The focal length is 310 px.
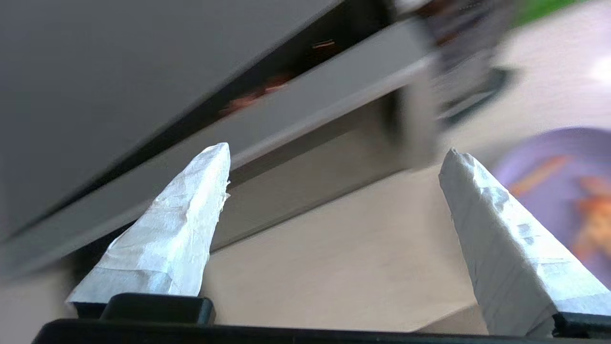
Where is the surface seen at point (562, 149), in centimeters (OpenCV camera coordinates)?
(31.4, -2.9, 37.6)

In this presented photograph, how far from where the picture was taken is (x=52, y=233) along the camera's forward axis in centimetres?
26.5

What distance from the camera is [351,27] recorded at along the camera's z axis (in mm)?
214

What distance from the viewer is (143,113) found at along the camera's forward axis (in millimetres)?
249

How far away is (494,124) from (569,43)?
0.139 m

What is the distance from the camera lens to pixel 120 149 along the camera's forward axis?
0.828 feet

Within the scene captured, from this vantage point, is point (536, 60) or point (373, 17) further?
point (536, 60)

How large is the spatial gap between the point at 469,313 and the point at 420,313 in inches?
2.35

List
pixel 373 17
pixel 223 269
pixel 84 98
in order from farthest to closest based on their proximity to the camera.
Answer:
1. pixel 223 269
2. pixel 84 98
3. pixel 373 17

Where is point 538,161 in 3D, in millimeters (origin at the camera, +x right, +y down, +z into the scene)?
(290, -14, 382)

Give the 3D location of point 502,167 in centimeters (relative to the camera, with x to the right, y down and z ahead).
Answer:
(24.0, -0.6, 37.5)

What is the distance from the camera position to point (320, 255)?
0.463 metres

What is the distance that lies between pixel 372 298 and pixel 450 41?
1.096ft

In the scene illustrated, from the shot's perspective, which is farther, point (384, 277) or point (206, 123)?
point (384, 277)

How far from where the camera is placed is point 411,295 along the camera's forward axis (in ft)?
1.351

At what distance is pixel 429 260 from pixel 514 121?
0.217 metres

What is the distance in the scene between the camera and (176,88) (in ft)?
0.791

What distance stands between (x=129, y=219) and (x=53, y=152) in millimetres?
121

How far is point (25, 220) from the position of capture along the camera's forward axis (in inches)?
11.02

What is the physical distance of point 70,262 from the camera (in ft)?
0.984

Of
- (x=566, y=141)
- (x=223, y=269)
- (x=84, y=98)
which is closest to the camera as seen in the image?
(x=84, y=98)

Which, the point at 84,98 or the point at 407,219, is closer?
the point at 84,98

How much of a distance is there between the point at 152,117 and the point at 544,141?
1.423 feet
